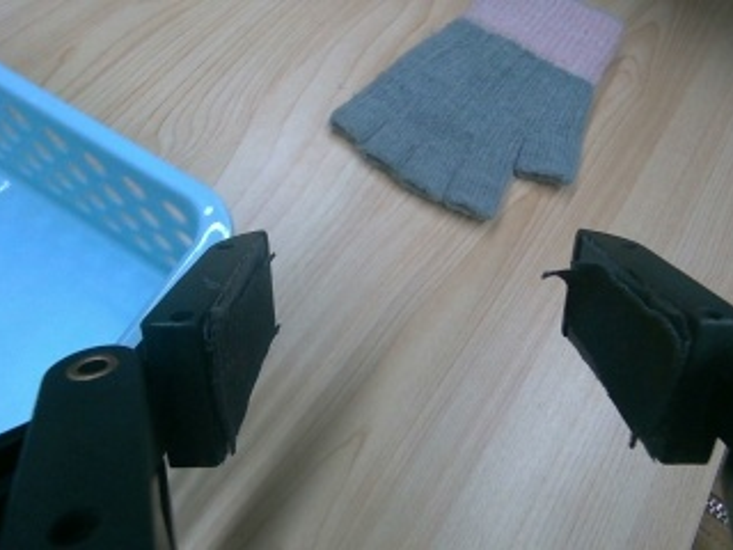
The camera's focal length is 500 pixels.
Find the depth of the spot at 475,317. (in centimetres) Tell me briefly.
About 21.2 centimetres.
Which is nearest the camera out of the spot at 541,493 and the spot at 319,173? Answer in a sentence.
The spot at 541,493 is the nearer one.
I wonder if the spot at 585,67 is further away from the camera than the spot at 376,305.
yes
Between the spot at 704,399 and the spot at 550,342, which is further from where the shot was taken? Answer in a sentence.
The spot at 550,342 is deeper.
How long would a straight line from the spot at 541,493 to the spot at 585,67 be in centimetres? Tell me briefly.
roughly 22.0 centimetres
What's the length of the vector from the spot at 704,399 to the spot at 319,173 in centimetres? Answer in a sentence.
I get 19.2 centimetres.
Any idea how far the spot at 376,305 is from the spot at 475,317 in centimetres? Tell me briefly.
Roughly 4.3 centimetres in a straight line.
